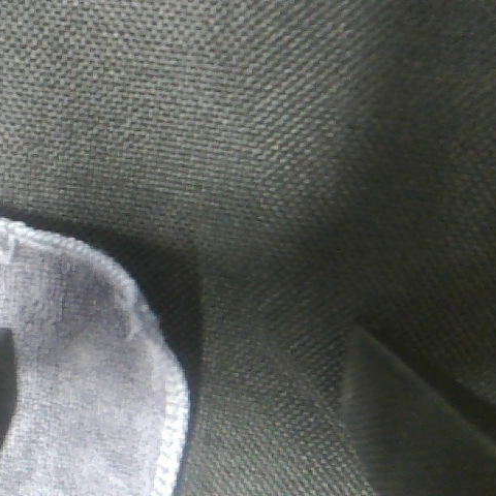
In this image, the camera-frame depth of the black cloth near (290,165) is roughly 11.5 centimetres.
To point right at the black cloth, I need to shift 2.5 centimetres to the right and 4.4 centimetres up.
